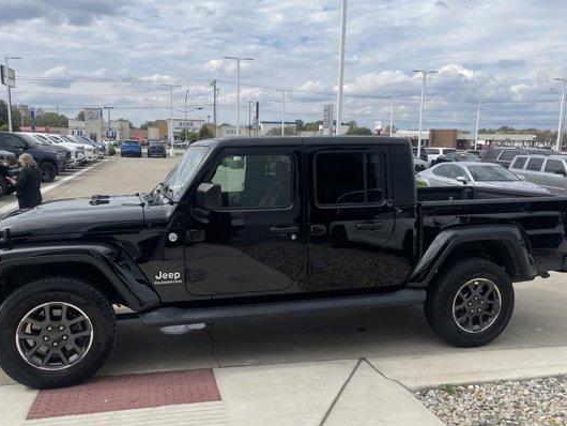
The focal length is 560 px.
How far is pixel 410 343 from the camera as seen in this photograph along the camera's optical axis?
5.03 m

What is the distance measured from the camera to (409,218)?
15.2 ft

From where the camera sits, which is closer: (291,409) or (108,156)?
(291,409)

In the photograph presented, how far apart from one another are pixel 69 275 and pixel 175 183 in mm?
1126

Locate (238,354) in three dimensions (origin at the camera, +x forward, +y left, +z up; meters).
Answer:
(4.69, 0.39, -1.20)

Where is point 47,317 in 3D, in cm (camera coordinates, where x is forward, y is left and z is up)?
(393, 168, -74)

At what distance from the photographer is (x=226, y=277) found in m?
4.24

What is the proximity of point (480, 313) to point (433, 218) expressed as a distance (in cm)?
96

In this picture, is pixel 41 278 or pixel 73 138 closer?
pixel 41 278

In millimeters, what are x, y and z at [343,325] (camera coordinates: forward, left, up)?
(5474, -594, -1111)

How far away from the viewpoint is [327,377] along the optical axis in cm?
423

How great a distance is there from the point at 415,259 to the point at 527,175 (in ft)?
45.7

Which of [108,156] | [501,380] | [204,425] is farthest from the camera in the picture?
[108,156]

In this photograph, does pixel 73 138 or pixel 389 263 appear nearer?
pixel 389 263

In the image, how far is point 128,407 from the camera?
3.72m

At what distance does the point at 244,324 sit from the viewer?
5446mm

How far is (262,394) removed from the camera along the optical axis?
12.9ft

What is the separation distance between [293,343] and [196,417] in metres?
1.56

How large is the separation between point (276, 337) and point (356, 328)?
839 mm

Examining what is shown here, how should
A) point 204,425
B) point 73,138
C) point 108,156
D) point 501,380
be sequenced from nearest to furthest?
point 204,425 < point 501,380 < point 73,138 < point 108,156

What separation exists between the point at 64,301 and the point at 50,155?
17.0m

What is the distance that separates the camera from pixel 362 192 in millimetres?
4548

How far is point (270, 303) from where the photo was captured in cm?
442
